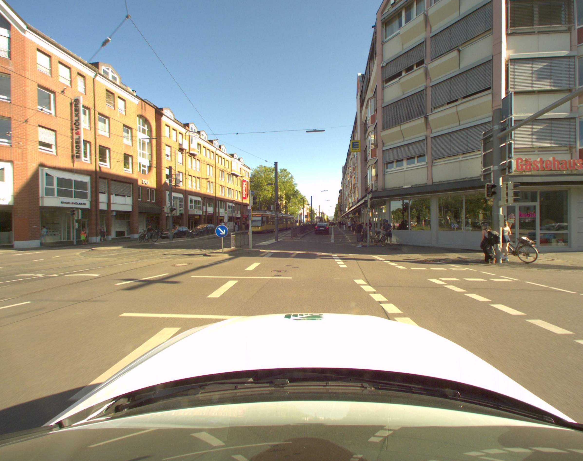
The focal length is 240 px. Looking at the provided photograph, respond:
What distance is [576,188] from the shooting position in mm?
11293

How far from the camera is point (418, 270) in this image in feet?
25.8

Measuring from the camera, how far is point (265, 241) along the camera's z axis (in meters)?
19.3

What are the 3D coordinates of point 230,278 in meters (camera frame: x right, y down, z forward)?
(-1.72, 1.34, 6.82)

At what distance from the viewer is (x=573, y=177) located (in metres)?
10.3

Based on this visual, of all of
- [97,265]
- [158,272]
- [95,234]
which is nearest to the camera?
[158,272]

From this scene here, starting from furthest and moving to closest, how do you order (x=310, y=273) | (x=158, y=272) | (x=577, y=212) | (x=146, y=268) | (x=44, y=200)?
1. (x=44, y=200)
2. (x=577, y=212)
3. (x=146, y=268)
4. (x=158, y=272)
5. (x=310, y=273)

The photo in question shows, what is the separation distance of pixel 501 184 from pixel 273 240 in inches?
573

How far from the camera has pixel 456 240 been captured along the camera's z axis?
44.4 ft

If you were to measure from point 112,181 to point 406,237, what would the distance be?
30.0 metres

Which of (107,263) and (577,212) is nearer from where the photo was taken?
(107,263)

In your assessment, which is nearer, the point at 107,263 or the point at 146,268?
the point at 146,268

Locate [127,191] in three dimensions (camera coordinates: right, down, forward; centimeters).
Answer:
(-1920, -456, 2845)

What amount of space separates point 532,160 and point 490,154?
2424 millimetres

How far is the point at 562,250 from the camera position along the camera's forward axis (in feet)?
37.0

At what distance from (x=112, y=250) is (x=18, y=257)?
3.64 metres

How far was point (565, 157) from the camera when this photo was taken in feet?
37.0

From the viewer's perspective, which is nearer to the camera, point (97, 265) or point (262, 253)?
point (97, 265)

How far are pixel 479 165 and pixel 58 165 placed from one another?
3165 centimetres

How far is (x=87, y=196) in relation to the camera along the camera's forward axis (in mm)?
23450

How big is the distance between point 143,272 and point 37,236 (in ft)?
65.3

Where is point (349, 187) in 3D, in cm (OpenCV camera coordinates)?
(1225, -897, 4882)

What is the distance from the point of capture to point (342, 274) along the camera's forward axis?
23.2 ft
